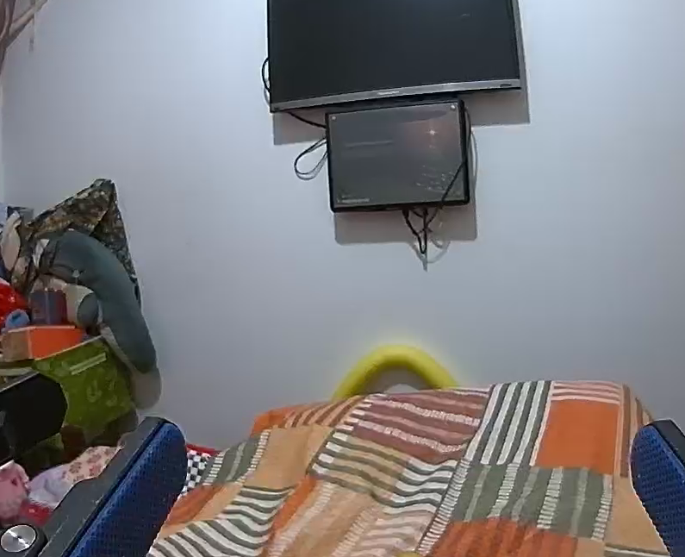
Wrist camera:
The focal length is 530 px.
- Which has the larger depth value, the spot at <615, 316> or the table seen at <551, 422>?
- The spot at <615, 316>
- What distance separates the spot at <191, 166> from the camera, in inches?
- 66.6 in
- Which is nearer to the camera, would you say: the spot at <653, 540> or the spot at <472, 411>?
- The spot at <653, 540>
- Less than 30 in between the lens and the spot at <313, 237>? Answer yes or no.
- No
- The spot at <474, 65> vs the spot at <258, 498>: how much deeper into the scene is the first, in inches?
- 24.6 in
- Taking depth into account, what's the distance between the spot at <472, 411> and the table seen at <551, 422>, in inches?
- 5.1 in
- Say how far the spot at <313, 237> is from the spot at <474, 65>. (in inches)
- 27.0 in
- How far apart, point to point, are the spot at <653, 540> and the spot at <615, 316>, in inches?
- 39.3 in
